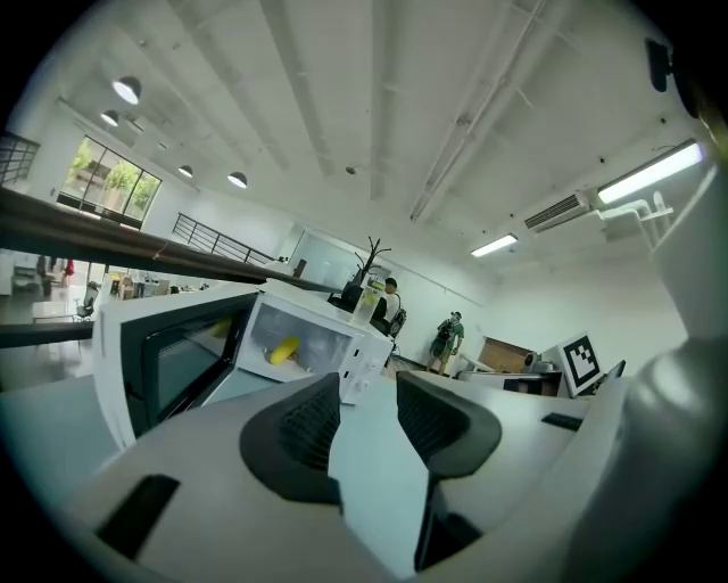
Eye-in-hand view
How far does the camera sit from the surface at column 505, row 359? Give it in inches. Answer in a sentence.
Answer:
The distance from the camera to the surface at column 505, row 359 is 119.0 inches.
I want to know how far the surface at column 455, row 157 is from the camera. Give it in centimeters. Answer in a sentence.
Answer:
From the viewpoint of this photo, the surface at column 455, row 157 is 185.8 centimeters away.
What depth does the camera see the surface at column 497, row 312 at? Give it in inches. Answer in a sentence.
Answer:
Seen from the camera, the surface at column 497, row 312 lies at a depth of 145.5 inches.
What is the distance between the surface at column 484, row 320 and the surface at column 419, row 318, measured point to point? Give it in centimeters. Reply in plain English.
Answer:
Straight-line distance, the surface at column 484, row 320 to the surface at column 419, row 318: 182.7 centimeters.
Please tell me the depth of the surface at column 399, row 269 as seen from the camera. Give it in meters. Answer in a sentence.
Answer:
The surface at column 399, row 269 has a depth from the camera of 4.278 meters.
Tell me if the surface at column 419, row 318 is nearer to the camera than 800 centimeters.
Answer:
Yep.
